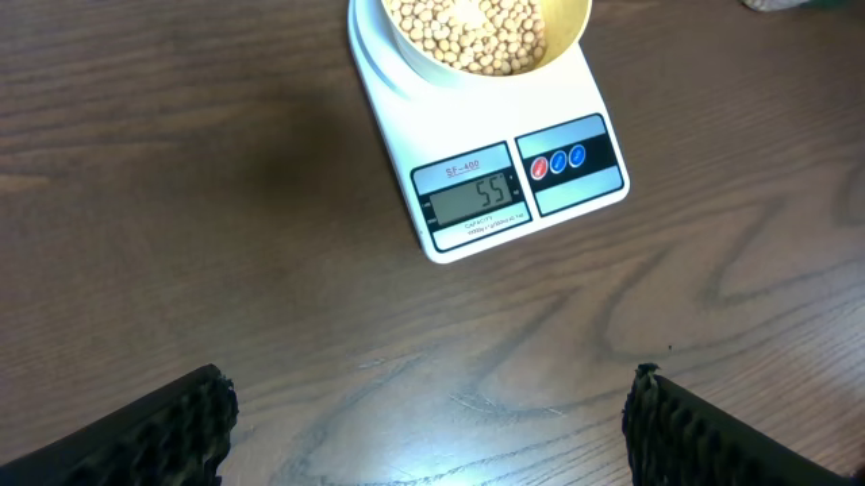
1. In this image, is the bowl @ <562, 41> less than 500 mm from the tips of the fingers?
[A] Yes [B] No
[A] Yes
2. Please say distance from gripper finger tip until the scale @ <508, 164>.
[A] 335 mm [B] 212 mm [C] 134 mm
[B] 212 mm
3. Check: the display @ <481, 195> lies to the left of the end effector?
[A] Yes [B] No
[B] No
